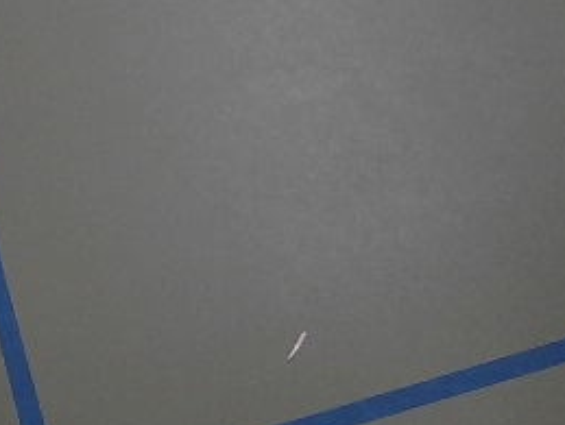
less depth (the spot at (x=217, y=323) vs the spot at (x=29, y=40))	the spot at (x=217, y=323)
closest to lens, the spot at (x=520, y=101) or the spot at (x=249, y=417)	the spot at (x=249, y=417)
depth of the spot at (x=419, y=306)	45 cm
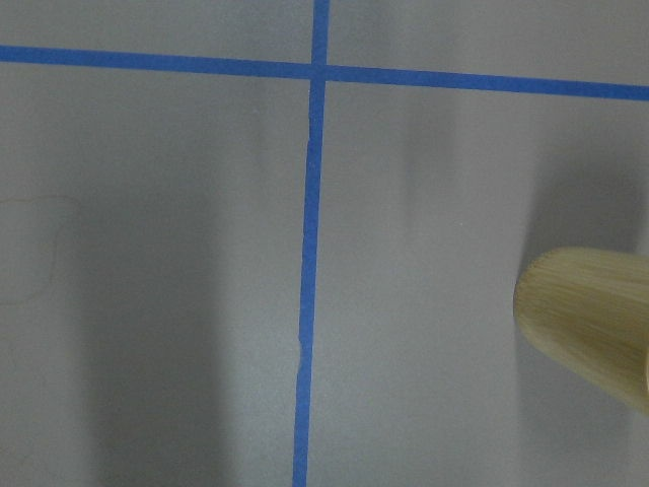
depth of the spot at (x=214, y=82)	31 cm
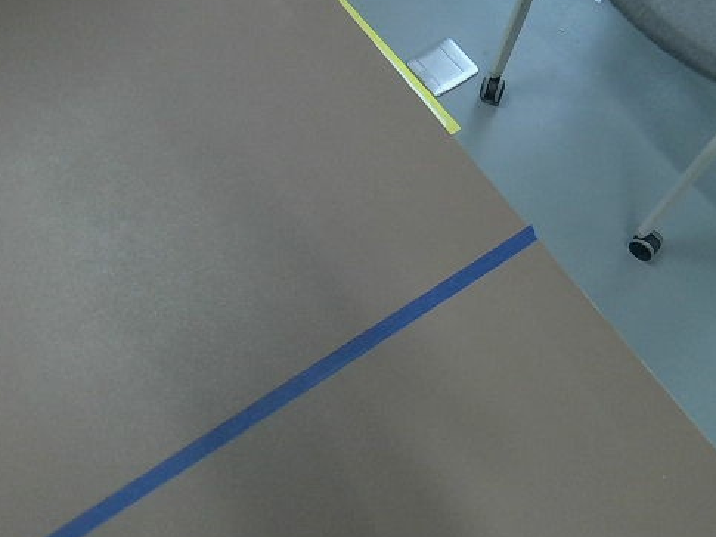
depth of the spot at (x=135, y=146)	44 cm
